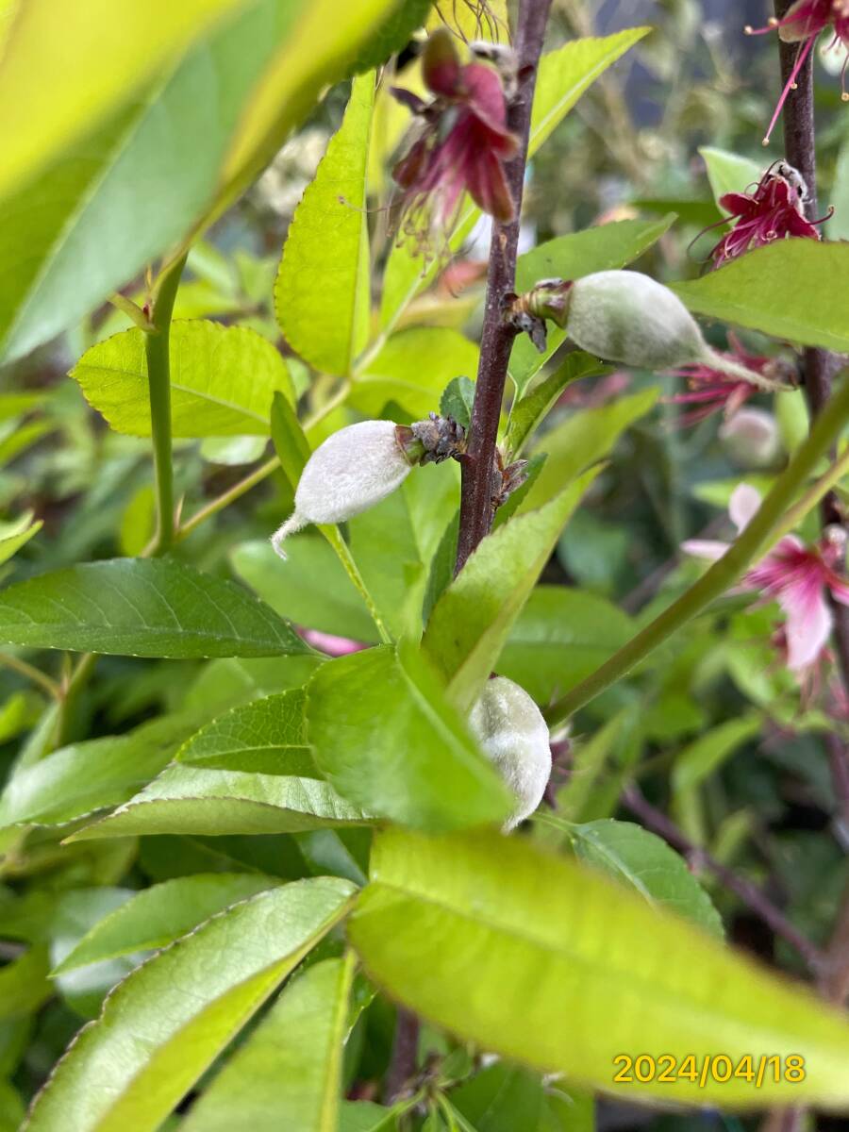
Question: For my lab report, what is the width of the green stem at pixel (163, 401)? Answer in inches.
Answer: 0.1 in

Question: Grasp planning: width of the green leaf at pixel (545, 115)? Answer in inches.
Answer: 0.8 in

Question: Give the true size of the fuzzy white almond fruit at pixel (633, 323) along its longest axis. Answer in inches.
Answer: 1.3 in

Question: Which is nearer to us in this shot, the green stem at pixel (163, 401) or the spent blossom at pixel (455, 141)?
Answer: the spent blossom

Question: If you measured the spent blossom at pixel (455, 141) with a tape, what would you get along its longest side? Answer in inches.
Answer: 1.0 in

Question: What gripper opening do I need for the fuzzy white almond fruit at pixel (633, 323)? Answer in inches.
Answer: 0.4 in

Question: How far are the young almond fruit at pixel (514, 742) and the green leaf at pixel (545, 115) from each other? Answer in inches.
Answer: 4.3 in

